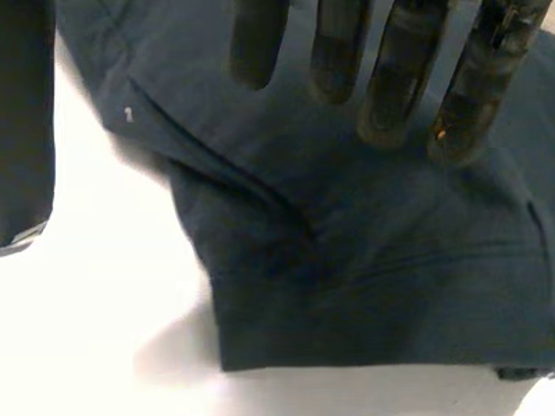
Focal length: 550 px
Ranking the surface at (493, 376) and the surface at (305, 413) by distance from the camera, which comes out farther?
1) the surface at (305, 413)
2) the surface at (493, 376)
2)

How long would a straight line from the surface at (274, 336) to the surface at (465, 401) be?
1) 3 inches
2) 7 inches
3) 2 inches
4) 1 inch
1)

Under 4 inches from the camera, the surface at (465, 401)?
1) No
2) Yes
1)

